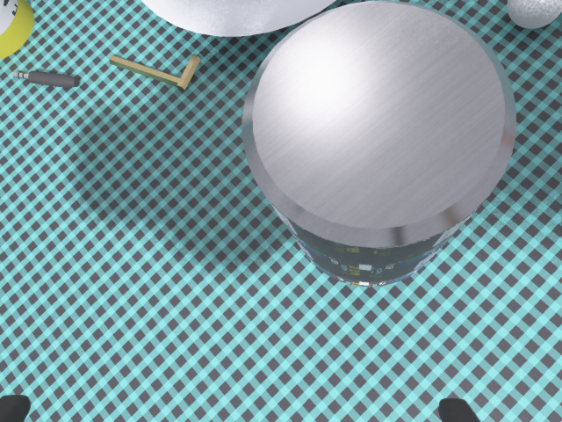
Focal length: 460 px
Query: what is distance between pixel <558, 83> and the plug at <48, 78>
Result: approximately 11.0 in
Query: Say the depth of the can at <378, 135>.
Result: approximately 4.7 in
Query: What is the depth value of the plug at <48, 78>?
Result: approximately 10.7 in
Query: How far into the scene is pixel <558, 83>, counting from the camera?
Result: approximately 9.0 in
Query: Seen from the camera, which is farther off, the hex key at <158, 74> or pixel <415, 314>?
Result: the hex key at <158, 74>
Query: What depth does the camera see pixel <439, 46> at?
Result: approximately 4.9 in
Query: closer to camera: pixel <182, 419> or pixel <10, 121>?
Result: pixel <182, 419>
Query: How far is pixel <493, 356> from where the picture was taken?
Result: approximately 7.9 in
